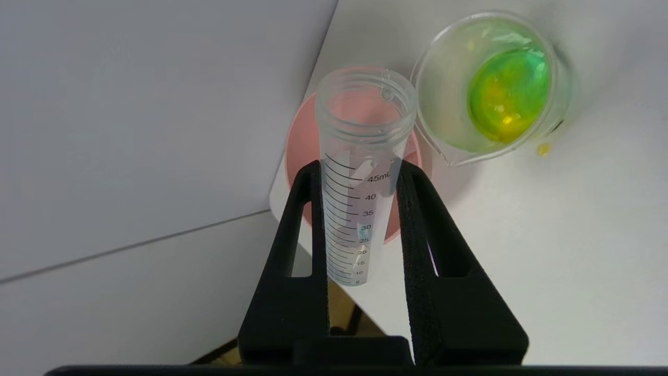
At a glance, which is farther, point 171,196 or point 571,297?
point 171,196

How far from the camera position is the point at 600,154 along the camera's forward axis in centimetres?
24.2

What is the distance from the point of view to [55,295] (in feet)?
1.060

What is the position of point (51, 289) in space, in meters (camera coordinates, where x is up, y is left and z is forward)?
(-0.099, 0.265, 0.317)

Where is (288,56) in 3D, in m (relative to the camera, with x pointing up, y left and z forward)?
(0.137, 0.045, 0.358)

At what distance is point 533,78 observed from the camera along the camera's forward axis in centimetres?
25.4

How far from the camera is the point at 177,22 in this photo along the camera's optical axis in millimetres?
260

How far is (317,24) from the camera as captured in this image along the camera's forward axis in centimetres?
36.0

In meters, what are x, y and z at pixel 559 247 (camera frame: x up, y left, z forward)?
(-0.050, -0.184, 0.269)

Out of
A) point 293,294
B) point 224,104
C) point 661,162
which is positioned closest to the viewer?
point 293,294

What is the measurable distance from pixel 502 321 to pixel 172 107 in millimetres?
306

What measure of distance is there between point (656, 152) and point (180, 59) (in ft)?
1.172

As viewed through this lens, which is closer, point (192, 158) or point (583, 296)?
point (583, 296)

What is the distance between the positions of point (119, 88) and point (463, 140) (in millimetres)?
287

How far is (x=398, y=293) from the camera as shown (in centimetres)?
37.7

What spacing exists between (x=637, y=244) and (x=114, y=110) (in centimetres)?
40.4

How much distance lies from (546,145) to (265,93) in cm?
27.0

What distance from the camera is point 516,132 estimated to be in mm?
267

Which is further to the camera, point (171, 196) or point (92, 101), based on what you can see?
point (171, 196)

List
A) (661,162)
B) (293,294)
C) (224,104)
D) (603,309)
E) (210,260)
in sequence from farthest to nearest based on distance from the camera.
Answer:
(210,260) → (224,104) → (603,309) → (661,162) → (293,294)

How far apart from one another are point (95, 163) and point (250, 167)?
0.172 m

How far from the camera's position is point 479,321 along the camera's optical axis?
0.068 meters

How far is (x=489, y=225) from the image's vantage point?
0.990 feet
